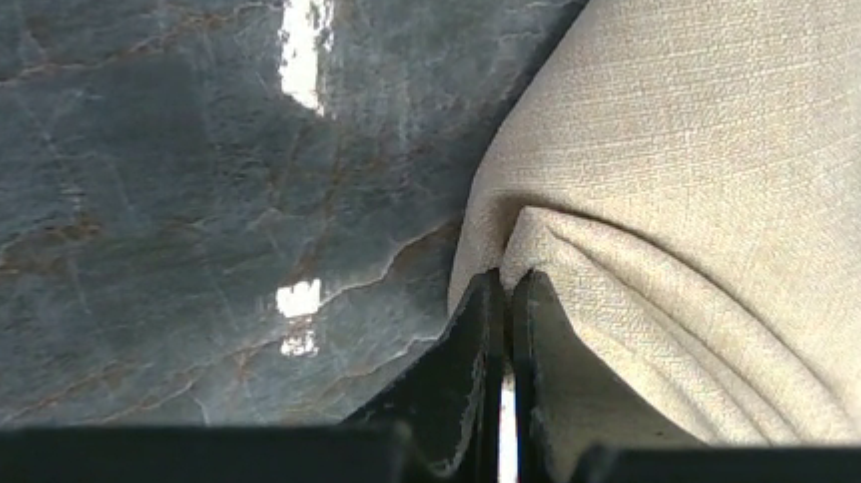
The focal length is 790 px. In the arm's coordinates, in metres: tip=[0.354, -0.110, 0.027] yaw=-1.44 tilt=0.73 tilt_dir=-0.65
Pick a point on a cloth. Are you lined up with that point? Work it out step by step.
Cloth: pixel (836, 110)
Spot straight below the gripper: (470, 257)
Gap right in the image: about 0.079 m
Gap up in the image: about 0.026 m
Image right, in the arm's axes = (cos(yaw), sin(yaw)) = (cos(-1.44), sin(-1.44)) = (0.130, -0.991)
Image up, in the arm's axes = (-sin(yaw), cos(yaw)) = (0.991, 0.130)
Move = gap right * image right + gap up * image up = 0.079 * (0.130, -0.991) + 0.026 * (0.991, 0.130) = (0.036, -0.075) m
New position = tip + move = (0.354, -0.110) + (0.036, -0.075) = (0.390, -0.185) m
Length of the move = sqrt(0.036^2 + (-0.075)^2) = 0.083 m
Lined up (within 0.02 m)? 0.083 >= 0.02, so no
